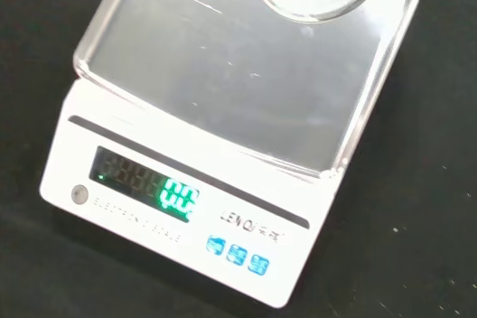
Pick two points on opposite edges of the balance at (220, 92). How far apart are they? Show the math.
Actual size ≈ 18.9 cm
Endpoints: (84, 34), (354, 150)
Apparent size = √((354 − 84)² + (150 − 34)²) = 294 px
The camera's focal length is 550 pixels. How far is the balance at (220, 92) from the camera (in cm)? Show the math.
Distance = focal length × actual size ÷ apparent size = 550 × 18.9 ÷ 294 = 35.4 cm
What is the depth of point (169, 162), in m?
0.370
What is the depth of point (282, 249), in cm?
36.9
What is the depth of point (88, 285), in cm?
40.2
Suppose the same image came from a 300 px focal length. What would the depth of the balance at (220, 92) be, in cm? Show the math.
Distance = focal length × actual size ÷ apparent size = 300 × 18.9 ÷ 294 = 19.3 cm
